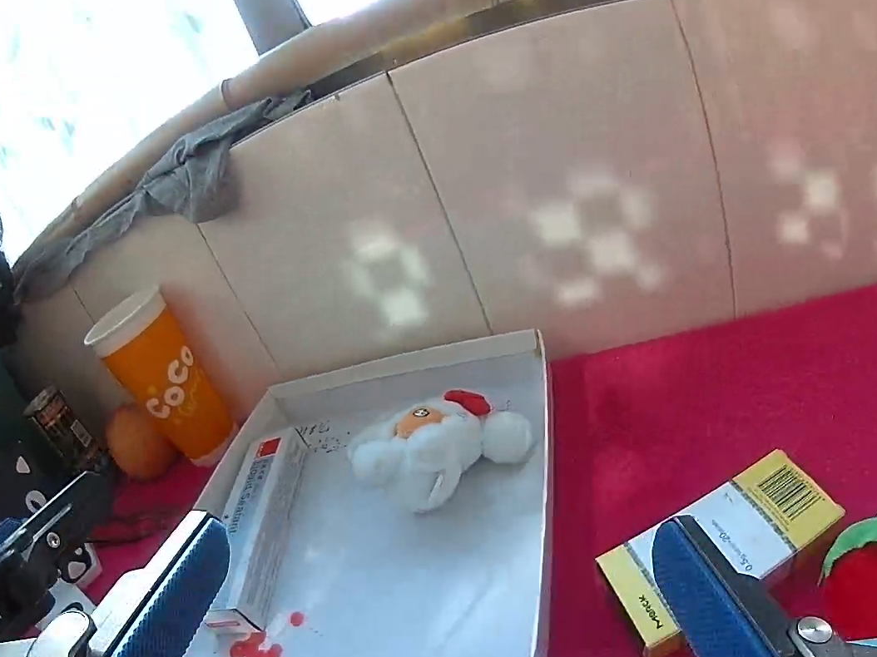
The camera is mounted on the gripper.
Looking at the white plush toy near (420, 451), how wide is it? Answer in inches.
Roughly 2.1 in.
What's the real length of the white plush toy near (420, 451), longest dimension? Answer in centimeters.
About 10.4 cm, I think.
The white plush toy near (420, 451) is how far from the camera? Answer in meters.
Looks like 0.283 m.
